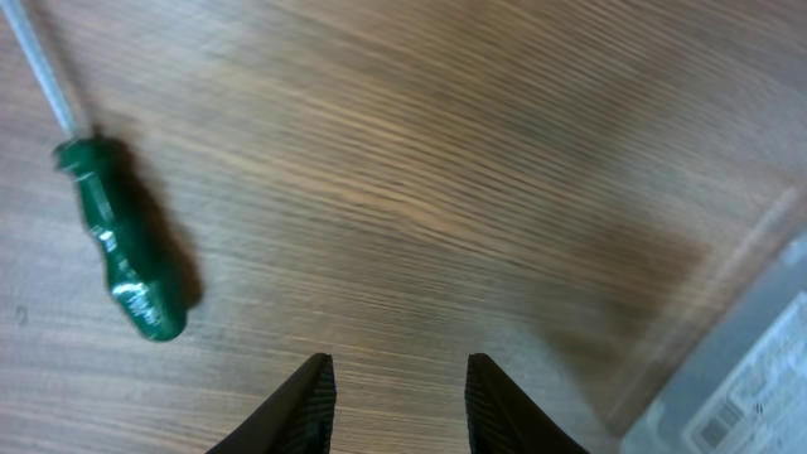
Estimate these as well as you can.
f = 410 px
the screwdriver forward offset from the fingertips along the tool axis (m):
0.04
the screwdriver lateral offset from jaws (m; count right as positive):
-0.09
